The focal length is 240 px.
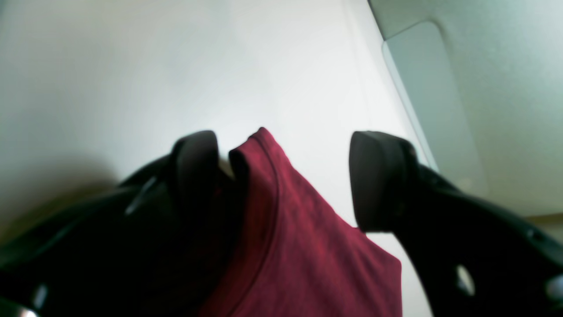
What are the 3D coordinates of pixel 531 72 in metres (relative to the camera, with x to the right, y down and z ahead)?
(0.538, -0.194, 0.514)

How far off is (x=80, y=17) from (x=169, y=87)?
56mm

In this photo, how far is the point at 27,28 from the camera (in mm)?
114

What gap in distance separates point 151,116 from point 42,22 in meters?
0.066

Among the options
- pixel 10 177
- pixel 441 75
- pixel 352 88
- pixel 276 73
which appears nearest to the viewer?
pixel 10 177

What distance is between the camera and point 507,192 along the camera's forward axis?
2.235 feet

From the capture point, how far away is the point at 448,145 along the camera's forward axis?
2.245ft

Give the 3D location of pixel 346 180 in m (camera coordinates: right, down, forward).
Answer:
(0.075, 0.024, 0.298)

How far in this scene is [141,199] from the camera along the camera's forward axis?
6.4 cm

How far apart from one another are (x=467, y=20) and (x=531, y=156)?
0.389 m

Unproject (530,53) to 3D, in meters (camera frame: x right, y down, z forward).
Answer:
(0.518, -0.229, 0.496)

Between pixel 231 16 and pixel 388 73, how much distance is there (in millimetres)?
461

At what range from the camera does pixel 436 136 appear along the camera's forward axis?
0.685 meters

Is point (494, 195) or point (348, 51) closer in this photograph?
point (348, 51)

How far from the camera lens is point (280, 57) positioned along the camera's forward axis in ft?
0.864

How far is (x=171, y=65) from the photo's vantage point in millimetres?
166

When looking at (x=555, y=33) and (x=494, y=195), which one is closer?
(x=555, y=33)

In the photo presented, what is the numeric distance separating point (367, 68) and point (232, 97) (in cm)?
36.1

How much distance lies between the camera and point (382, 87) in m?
0.504

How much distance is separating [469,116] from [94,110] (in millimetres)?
765

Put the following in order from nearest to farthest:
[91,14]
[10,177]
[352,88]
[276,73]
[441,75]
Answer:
1. [10,177]
2. [91,14]
3. [276,73]
4. [352,88]
5. [441,75]

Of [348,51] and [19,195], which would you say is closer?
[19,195]

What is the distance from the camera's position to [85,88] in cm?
12.6
